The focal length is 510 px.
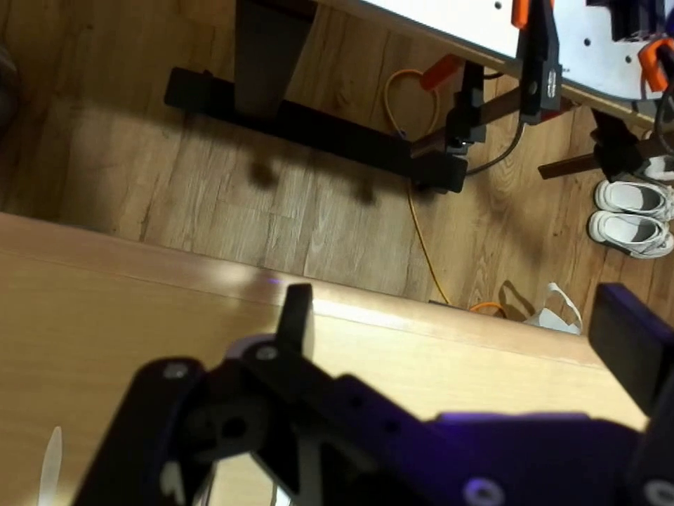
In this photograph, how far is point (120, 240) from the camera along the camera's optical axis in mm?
391

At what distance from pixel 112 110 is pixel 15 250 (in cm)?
81.3

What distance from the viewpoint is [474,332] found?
443 mm

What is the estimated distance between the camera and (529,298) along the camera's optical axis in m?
1.295

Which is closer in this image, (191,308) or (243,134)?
(191,308)

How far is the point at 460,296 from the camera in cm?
125.5

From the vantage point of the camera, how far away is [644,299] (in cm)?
136.4

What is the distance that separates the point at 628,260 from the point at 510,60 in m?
1.179

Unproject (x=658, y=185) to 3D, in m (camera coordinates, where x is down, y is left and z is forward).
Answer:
(-0.166, -0.797, 1.245)

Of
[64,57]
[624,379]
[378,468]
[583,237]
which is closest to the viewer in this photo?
[378,468]

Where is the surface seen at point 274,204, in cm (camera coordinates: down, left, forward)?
(-10.9, 13.8, 115.7)

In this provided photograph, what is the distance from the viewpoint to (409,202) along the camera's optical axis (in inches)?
48.14

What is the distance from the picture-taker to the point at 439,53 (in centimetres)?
125.5

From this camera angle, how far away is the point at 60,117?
1.068 metres

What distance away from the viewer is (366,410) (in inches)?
3.49

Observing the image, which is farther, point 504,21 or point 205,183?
point 205,183

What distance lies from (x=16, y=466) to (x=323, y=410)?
1.231 feet

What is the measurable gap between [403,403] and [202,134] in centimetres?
86.3

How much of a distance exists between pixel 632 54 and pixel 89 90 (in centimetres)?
102.0

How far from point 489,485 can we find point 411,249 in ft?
3.830

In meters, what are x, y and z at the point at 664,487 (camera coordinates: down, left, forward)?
(0.032, -0.045, 0.068)

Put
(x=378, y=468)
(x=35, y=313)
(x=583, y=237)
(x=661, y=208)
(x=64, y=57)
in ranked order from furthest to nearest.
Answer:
(x=583, y=237)
(x=661, y=208)
(x=64, y=57)
(x=35, y=313)
(x=378, y=468)
